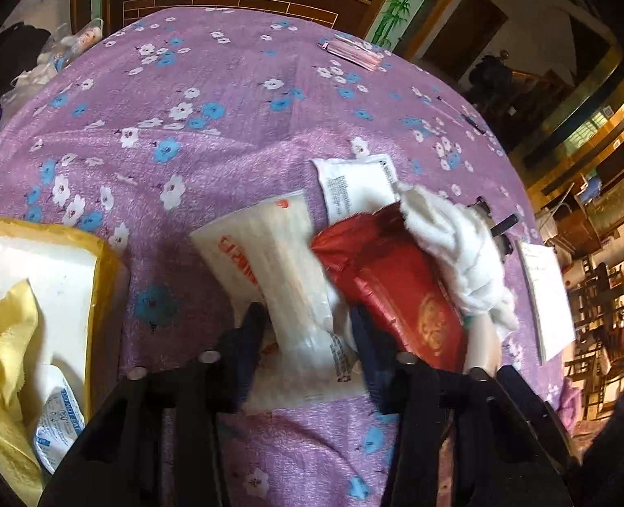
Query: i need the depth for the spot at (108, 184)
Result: approximately 130 mm
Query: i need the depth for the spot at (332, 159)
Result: approximately 199 mm
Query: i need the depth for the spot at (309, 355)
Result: approximately 108 mm
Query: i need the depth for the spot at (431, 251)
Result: approximately 133 mm
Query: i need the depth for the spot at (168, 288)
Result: approximately 126 mm
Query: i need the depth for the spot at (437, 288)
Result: approximately 140 mm
